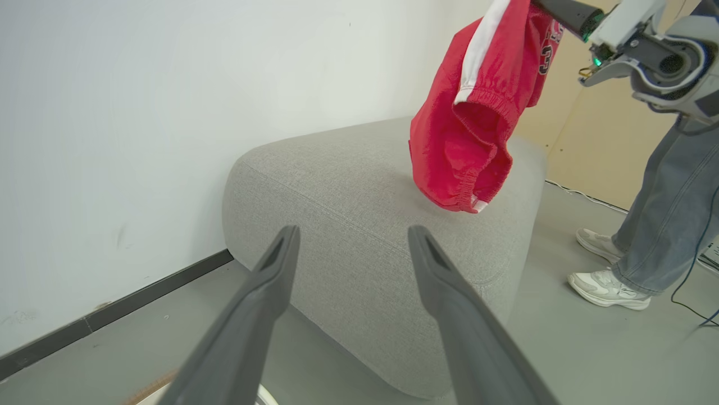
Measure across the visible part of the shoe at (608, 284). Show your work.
Actual span ≈ 10.5 cm
Edge pixels: (607, 306), (610, 270)
Span in the image = sqrt((610 - 607)^2 + (306 - 270)^2) = 36 px
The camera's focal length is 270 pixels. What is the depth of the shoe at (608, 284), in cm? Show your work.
Distance from the camera = focal length * actual span / span in the image = 270 * 10.5 / 36 = 78.8 cm
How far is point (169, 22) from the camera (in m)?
0.387
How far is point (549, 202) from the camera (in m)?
1.444
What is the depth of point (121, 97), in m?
0.383
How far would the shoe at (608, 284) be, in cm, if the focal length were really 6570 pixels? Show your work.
Distance from the camera = focal length * actual span / span in the image = 6570 * 10.5 / 36 = 1916.2 cm
